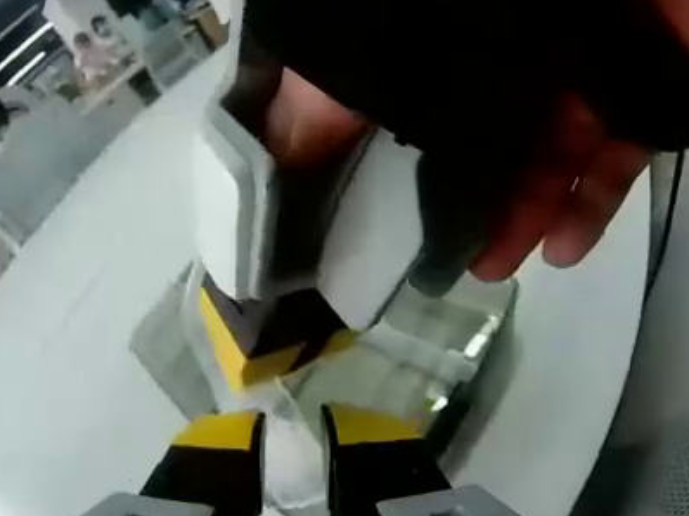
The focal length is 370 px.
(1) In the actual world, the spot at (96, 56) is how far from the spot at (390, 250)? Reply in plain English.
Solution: My estimate is 402 centimeters.
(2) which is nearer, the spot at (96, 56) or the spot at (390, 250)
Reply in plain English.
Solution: It's the spot at (390, 250).
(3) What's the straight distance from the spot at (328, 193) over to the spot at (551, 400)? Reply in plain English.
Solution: 19 centimeters
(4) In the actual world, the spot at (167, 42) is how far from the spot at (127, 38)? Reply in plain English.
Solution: Somewhere around 75 centimeters.
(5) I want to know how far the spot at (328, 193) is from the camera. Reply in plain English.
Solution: The spot at (328, 193) sits about 6 centimeters away.
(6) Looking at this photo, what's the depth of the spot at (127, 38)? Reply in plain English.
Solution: Its depth is about 266 centimeters.
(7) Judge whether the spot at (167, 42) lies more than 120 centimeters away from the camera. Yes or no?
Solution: Yes
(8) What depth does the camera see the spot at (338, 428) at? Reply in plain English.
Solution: I'd estimate 9 centimeters.
